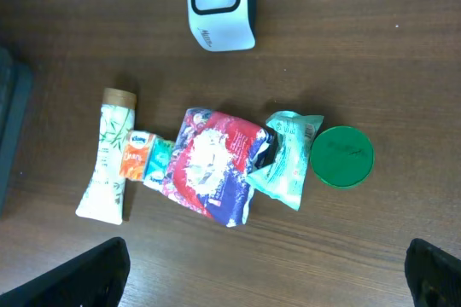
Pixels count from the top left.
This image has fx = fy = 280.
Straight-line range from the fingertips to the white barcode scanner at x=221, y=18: 14.4 inches.
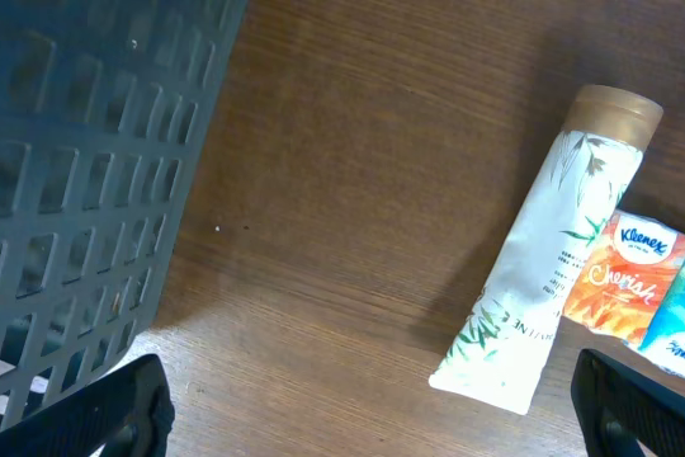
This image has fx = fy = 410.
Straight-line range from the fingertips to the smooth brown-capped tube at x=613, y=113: 8.5 inches.
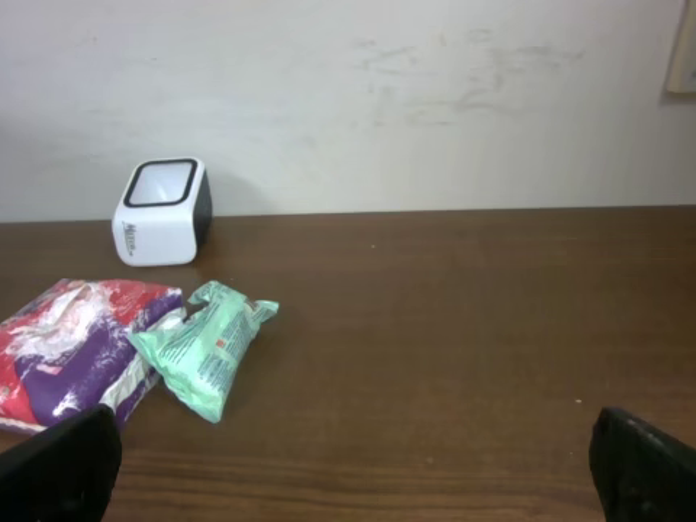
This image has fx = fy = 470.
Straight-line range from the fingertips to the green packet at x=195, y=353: 10.3 inches.
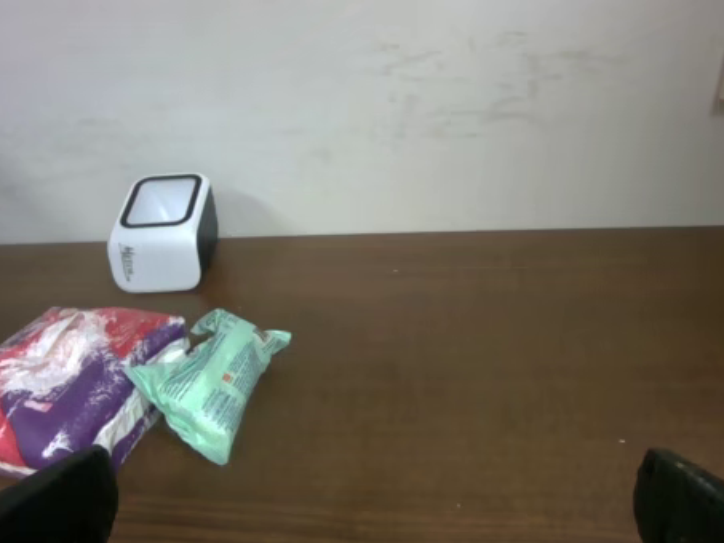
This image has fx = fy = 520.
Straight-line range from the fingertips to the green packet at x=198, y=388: 10.3 inches.
